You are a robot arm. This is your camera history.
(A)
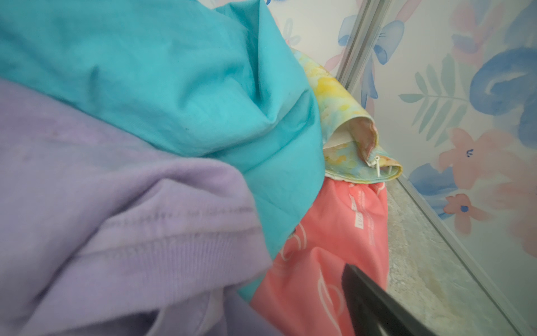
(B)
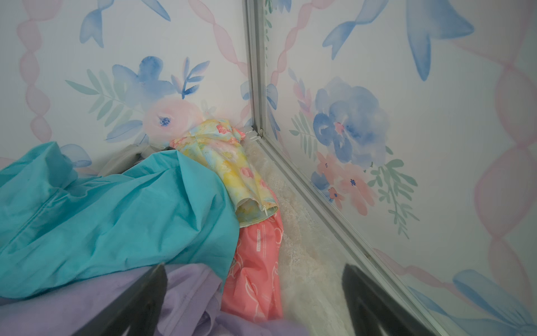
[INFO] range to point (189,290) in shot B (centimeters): 19.2
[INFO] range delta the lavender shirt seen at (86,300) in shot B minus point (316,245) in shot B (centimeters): -16.0
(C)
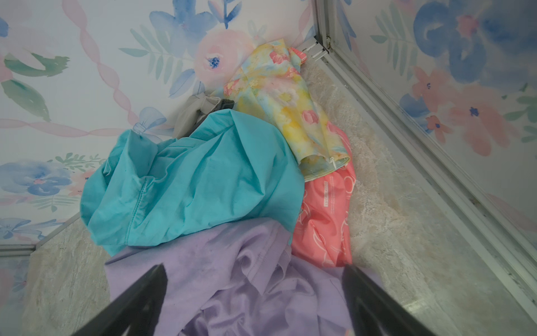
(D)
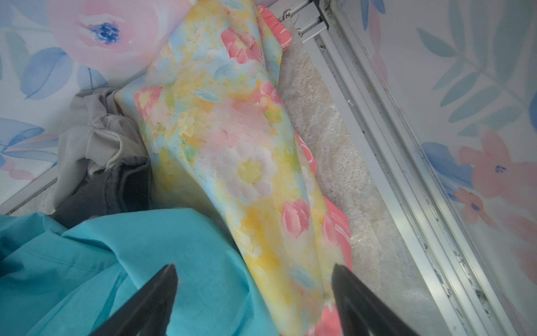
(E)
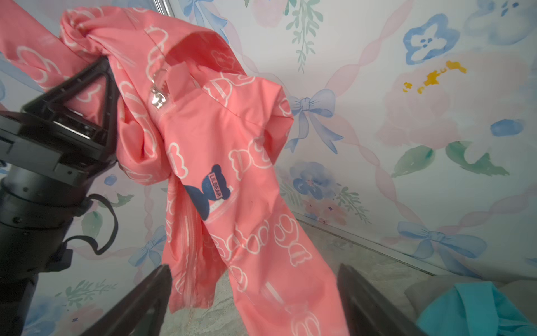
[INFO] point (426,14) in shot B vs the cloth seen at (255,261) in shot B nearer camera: point (426,14) in shot B
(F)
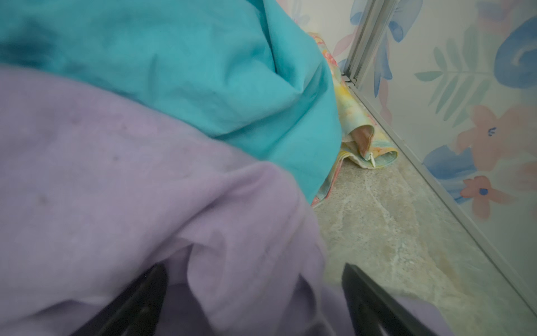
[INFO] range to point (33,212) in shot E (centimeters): 16.1
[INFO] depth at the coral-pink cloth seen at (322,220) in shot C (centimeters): 27.6
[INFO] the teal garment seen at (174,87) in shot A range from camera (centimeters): 8.4
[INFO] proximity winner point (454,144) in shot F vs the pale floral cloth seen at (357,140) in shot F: pale floral cloth seen at (357,140) in shot F
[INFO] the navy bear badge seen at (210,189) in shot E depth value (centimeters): 16.3
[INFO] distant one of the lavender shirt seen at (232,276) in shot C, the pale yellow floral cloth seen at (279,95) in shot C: pale yellow floral cloth
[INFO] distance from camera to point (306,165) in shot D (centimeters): 18.4
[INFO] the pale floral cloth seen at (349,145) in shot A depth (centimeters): 18.5
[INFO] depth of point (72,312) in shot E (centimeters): 51.8
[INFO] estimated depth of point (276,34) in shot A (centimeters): 14.5
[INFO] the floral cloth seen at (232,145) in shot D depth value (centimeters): 16.0
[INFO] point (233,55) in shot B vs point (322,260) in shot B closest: point (322,260) in shot B
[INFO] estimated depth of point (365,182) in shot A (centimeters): 16.4
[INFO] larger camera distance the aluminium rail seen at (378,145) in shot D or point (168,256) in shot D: aluminium rail seen at (378,145) in shot D
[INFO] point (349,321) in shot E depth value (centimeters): 8.4
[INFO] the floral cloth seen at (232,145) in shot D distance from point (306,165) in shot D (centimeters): 7.6
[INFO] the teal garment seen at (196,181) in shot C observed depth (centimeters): 24.1
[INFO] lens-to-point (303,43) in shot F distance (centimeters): 13.2
